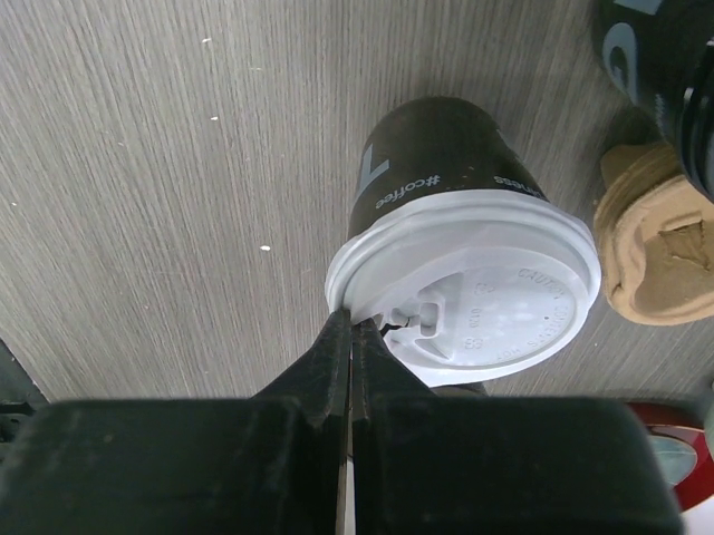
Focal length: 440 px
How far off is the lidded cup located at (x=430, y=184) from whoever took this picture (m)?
The estimated depth of the lidded cup located at (x=430, y=184) from the camera is 0.123 metres.
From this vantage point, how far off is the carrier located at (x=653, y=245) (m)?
The carrier located at (x=653, y=245) has a depth from the camera of 0.240 metres.
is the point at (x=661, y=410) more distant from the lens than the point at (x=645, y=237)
Yes.
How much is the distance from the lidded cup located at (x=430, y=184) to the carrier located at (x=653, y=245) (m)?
A straight line from the lidded cup located at (x=430, y=184) to the carrier located at (x=653, y=245) would be 0.185 metres long.
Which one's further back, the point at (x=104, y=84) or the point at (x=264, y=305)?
Between the point at (x=104, y=84) and the point at (x=264, y=305), the more distant from the lens is the point at (x=264, y=305).
